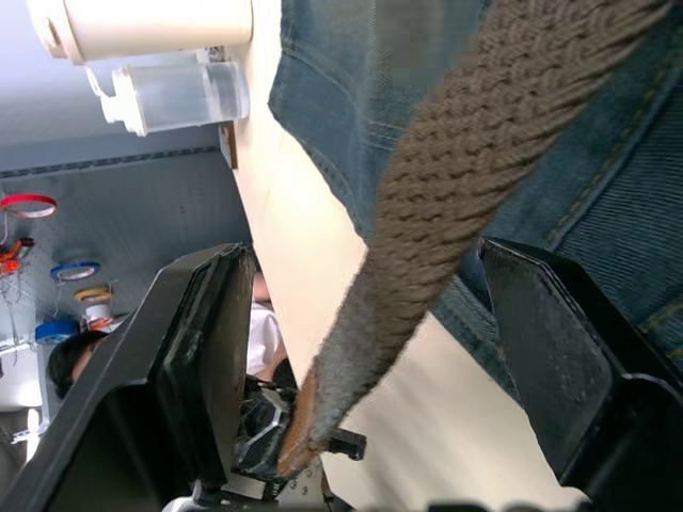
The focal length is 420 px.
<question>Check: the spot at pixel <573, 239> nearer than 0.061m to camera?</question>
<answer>No</answer>
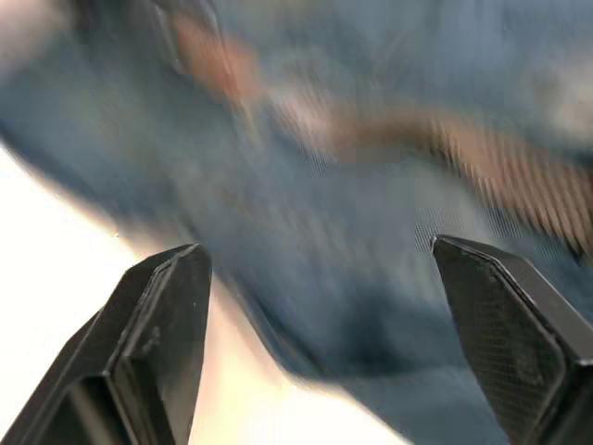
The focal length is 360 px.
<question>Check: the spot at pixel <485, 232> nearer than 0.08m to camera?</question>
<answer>No</answer>
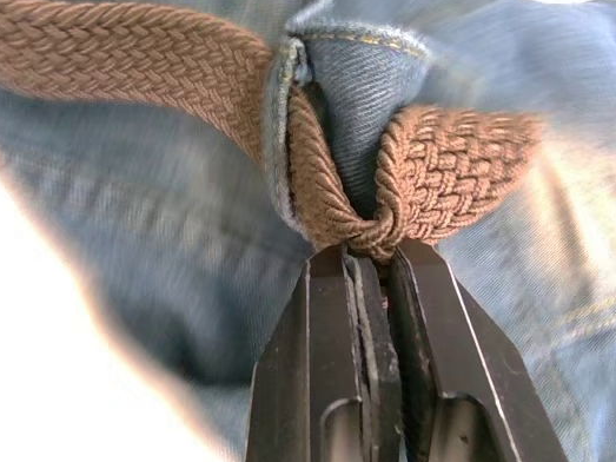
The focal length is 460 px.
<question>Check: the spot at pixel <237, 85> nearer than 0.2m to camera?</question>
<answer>Yes</answer>
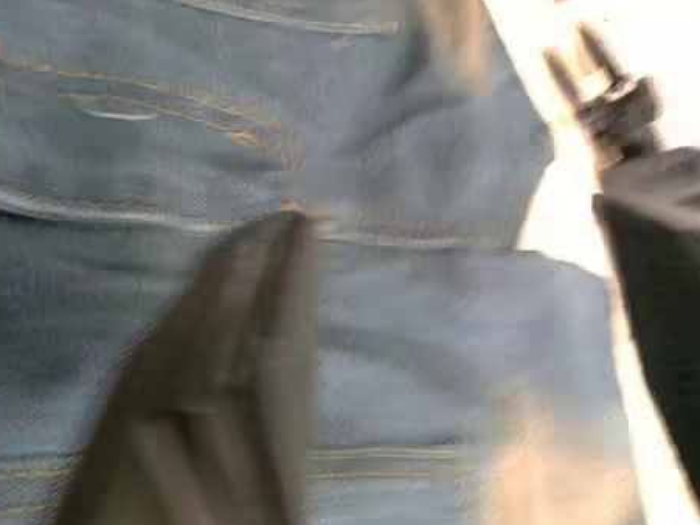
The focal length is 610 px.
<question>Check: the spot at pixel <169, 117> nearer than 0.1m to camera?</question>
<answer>No</answer>
